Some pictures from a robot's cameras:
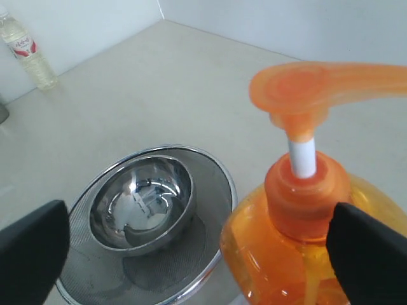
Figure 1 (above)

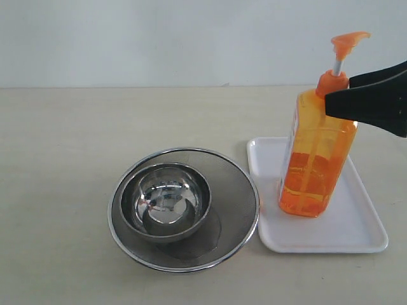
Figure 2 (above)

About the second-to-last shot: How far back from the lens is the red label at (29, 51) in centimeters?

81.3 centimeters

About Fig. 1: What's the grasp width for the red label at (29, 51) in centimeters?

5.7 centimeters

